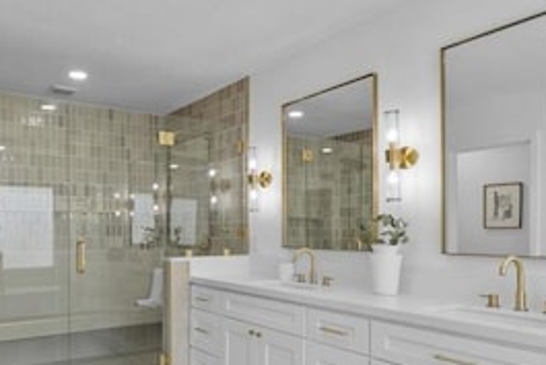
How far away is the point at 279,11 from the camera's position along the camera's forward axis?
2859mm

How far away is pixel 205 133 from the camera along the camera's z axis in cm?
431

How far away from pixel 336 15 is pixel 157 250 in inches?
82.0

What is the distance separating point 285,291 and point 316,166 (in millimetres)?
1033

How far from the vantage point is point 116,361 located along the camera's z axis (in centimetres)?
322

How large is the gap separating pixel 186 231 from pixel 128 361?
121 cm

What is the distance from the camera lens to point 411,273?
2655mm

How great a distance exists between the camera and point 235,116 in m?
4.03

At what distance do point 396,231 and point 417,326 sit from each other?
79 centimetres

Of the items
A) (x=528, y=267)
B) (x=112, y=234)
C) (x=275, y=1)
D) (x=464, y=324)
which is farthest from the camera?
(x=112, y=234)

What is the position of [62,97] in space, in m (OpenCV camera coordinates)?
(-2.02, -0.79, 4.31)

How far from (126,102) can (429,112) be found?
2.88m

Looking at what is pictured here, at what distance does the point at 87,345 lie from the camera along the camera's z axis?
10.2ft

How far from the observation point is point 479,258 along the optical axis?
2.42 metres

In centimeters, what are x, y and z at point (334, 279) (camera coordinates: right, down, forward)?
(36, 63, 311)

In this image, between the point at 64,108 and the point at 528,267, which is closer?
the point at 528,267

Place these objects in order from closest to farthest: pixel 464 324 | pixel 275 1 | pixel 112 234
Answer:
pixel 464 324
pixel 275 1
pixel 112 234

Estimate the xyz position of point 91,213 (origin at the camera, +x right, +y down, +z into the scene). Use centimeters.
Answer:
(-133, 23, 326)

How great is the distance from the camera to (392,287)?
2571mm

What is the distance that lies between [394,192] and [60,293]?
7.27 ft

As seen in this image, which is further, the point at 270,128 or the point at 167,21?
the point at 270,128

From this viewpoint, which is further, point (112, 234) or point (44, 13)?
point (112, 234)

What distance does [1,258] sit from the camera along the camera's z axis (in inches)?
111
